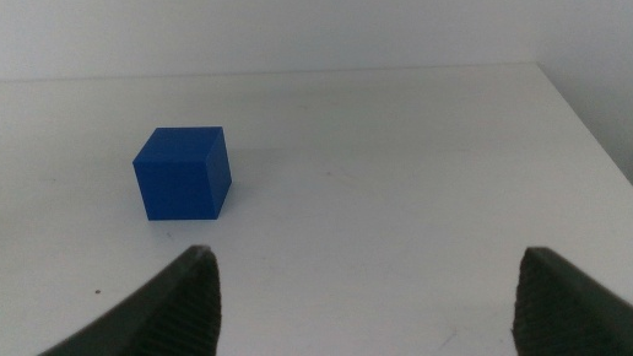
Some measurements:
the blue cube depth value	0.387m.
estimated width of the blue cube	0.070m.
